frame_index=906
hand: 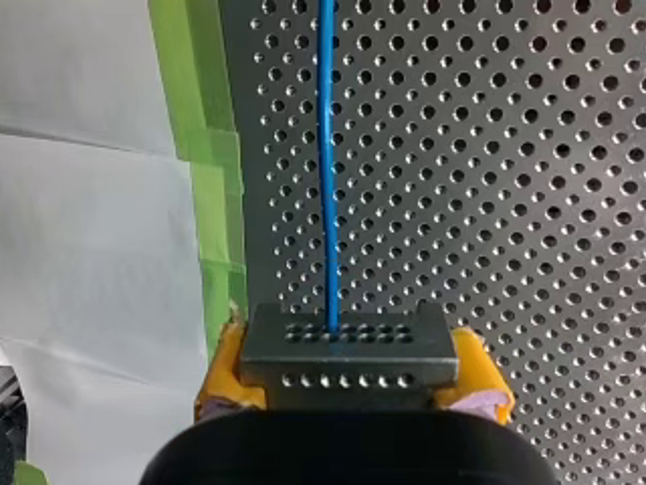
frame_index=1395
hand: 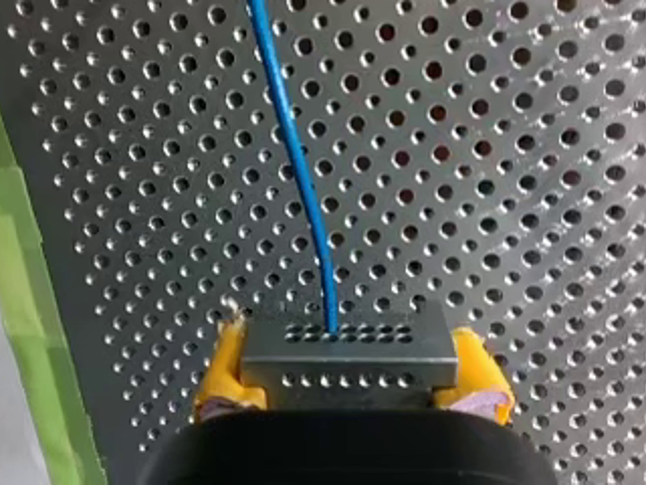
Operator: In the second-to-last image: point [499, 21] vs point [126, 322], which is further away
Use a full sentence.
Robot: Between point [126, 322] and point [499, 21], the one that lies farther from the camera is point [126, 322].
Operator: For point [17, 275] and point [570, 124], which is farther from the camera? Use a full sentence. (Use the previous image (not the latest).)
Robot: Comparing point [17, 275] with point [570, 124], the object at greater depth is point [17, 275].
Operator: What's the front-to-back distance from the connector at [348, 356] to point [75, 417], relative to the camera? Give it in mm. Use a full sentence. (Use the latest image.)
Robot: From the viewpoint, point [75, 417] is farther than the connector at [348, 356] by approximately 290 mm.
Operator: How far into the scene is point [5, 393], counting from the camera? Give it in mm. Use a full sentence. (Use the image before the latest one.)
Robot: In camera coordinates, point [5, 393] has a depth of 714 mm.
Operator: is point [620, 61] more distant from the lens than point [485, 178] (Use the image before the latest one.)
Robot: no
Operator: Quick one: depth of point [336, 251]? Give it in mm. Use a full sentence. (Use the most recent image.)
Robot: Point [336, 251] sits 331 mm from the camera.
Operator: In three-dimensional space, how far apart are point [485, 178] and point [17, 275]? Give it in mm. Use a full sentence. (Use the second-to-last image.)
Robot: The distance from point [485, 178] to point [17, 275] is 453 mm.
